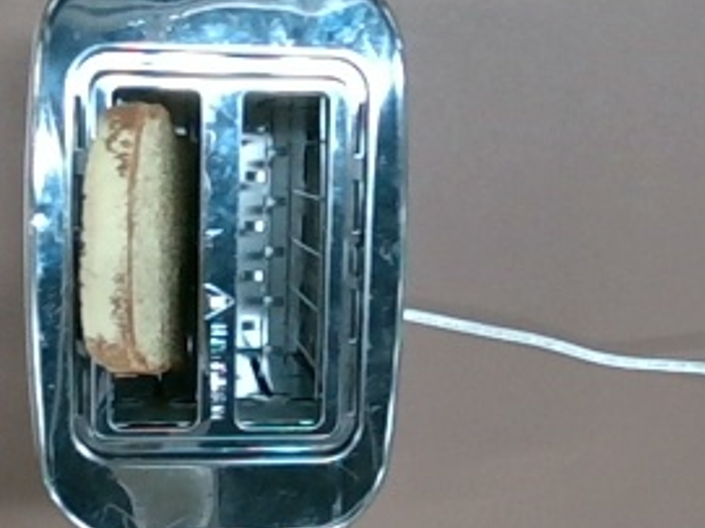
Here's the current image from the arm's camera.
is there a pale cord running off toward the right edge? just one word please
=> yes
The toaster near (219, 35) closer than 0.2m to the lens?
=> nope
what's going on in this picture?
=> a shiny silver two-slot toaster seen from above has a piece of bread in its left slot, while the right slot is empty.
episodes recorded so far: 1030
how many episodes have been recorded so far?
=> 1030 episodes
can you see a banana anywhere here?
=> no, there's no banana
